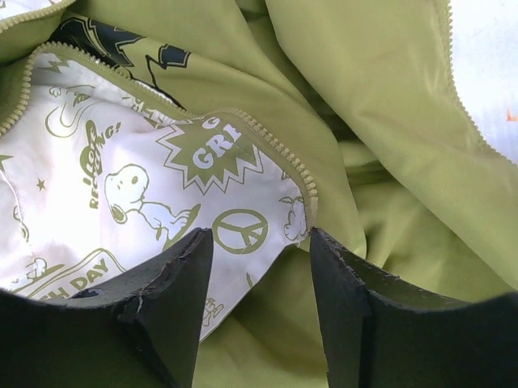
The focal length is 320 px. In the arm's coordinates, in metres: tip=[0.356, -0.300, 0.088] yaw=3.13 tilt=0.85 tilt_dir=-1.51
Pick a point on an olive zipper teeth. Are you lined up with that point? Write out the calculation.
Olive zipper teeth: at (47, 11)
Spot straight below the gripper: (261, 232)
Error right in the picture ≈ -0.106 m
Error up in the picture ≈ 0.110 m
Picture right, in the arm's axes = (cos(yaw), sin(yaw)) = (cos(3.13), sin(3.13)) = (-1.000, 0.012)
Picture up, in the arm's axes = (-sin(yaw), cos(yaw)) = (-0.012, -1.000)
Move = error right × picture right + error up × picture up = -0.106 × (-1.000, 0.012) + 0.110 × (-0.012, -1.000) = (0.105, -0.111) m
New position = tip + move = (0.356, -0.300) + (0.105, -0.111) = (0.461, -0.411) m
Length of the move = √(0.105² + (-0.111)²) = 0.153 m
Lined up (within 0.02 m)? 0.153 ≥ 0.02, so no
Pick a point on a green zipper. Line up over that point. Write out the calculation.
Green zipper: at (276, 149)
Spot straight below the gripper: (261, 232)
Error right in the picture ≈ 0.008 m
Error up in the picture ≈ 0.042 m
Picture right, in the arm's axes = (cos(yaw), sin(yaw)) = (cos(3.13), sin(3.13)) = (-1.000, 0.012)
Picture up, in the arm's axes = (-sin(yaw), cos(yaw)) = (-0.012, -1.000)
Move = error right × picture right + error up × picture up = 0.008 × (-1.000, 0.012) + 0.042 × (-0.012, -1.000) = (-0.009, -0.042) m
New position = tip + move = (0.356, -0.300) + (-0.009, -0.042) = (0.347, -0.342) m
Length of the move = √((-0.009)² + (-0.042)²) = 0.043 m
Lined up already (within 0.02 m)? 0.043 ≥ 0.02, so no
